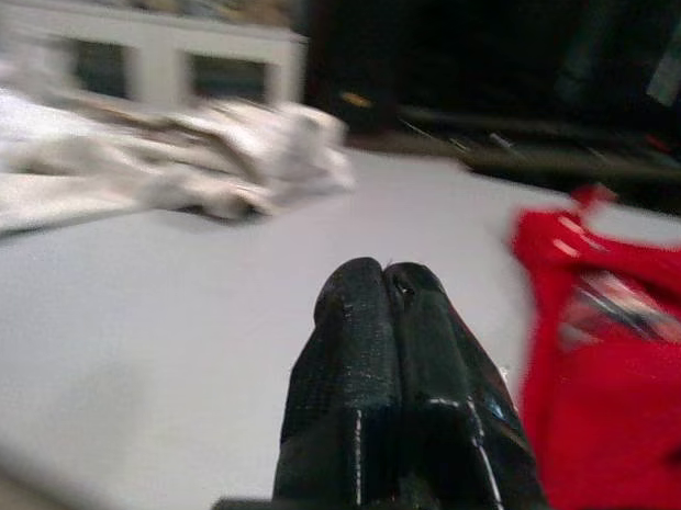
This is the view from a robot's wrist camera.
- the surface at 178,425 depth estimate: 20.8 centimeters
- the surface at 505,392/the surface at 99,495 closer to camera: The surface at 505,392
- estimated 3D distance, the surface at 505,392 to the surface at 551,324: 27.9 centimeters
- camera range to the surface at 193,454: 19.6 centimeters
